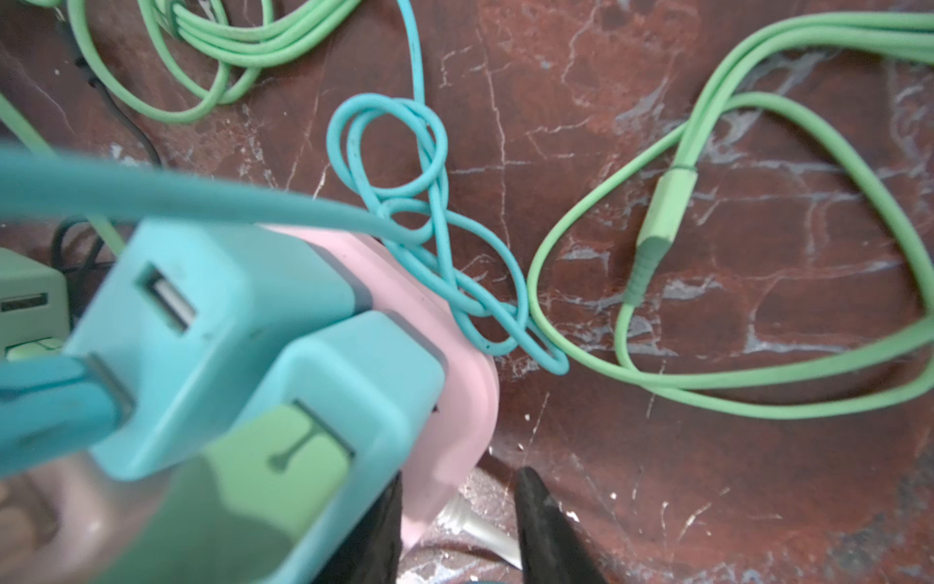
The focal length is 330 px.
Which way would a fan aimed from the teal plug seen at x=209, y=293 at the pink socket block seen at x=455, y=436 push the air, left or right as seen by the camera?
right

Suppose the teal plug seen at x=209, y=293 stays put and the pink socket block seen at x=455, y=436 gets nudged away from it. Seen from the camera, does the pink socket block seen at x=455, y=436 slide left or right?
right

